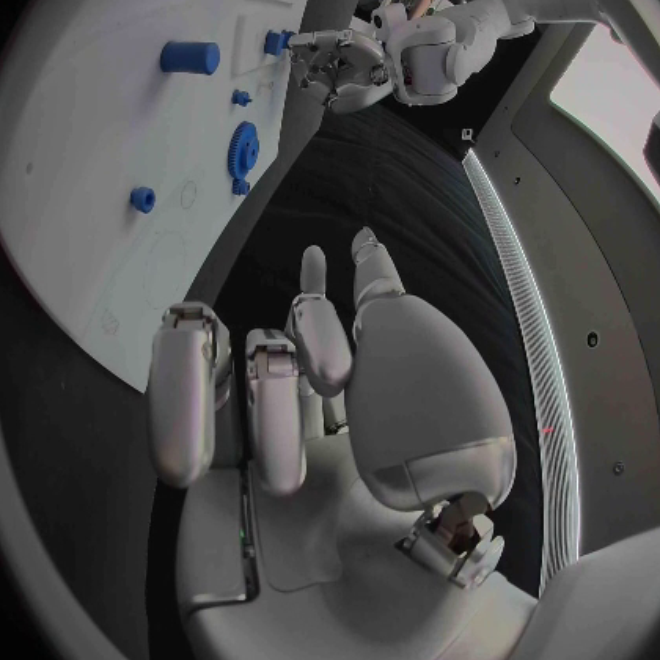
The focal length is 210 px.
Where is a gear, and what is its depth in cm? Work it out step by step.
Pixel: (242, 146)
Endpoints: (243, 123), (243, 195)
Apparent size = 195 − 123 = 72 px
Real size ≈ 7.7 cm
Depth = focal length × real size / apparent size = 210 × 7.7 / 72 = 22.5 cm
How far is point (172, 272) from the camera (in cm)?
16.5
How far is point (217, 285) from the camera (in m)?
0.321
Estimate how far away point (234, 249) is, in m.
0.361
